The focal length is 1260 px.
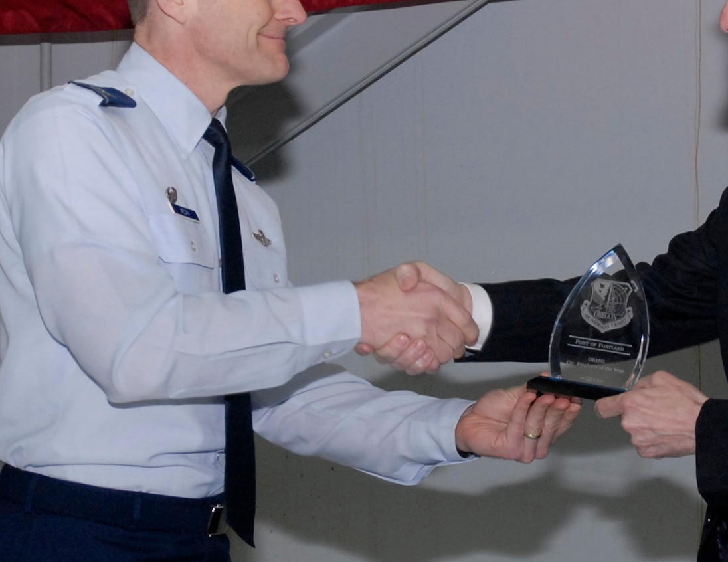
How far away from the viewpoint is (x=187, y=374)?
1.79 m

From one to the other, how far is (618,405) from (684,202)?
1.38 meters

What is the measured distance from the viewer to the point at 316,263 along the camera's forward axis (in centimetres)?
349

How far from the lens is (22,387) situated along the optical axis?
75.0 inches

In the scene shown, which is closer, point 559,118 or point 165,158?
point 165,158

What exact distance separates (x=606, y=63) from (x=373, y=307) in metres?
1.49

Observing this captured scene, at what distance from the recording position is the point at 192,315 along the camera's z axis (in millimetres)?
1823

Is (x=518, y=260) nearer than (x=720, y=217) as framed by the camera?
No

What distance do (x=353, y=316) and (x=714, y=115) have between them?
157 cm

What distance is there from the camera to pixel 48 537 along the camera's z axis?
181 cm

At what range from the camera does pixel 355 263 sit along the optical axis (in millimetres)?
3453

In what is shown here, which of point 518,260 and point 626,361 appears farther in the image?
point 518,260

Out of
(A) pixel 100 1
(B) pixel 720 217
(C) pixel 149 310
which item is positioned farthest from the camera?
(A) pixel 100 1

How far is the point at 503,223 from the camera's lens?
10.9 ft

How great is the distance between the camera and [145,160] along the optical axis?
198 cm

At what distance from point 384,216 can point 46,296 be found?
66.5 inches

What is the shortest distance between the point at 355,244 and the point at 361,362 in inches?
12.8

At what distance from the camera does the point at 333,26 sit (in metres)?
3.23

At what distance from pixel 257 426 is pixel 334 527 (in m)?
1.16

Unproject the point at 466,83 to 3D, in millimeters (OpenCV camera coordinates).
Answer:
(275, -529, 3357)

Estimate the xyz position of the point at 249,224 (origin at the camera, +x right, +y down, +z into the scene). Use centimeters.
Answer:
(-20, -10, 226)

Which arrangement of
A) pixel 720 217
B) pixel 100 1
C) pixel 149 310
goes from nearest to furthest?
pixel 149 310 < pixel 720 217 < pixel 100 1

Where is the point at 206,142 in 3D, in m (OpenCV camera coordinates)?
(-0.26, -0.23, 2.14)
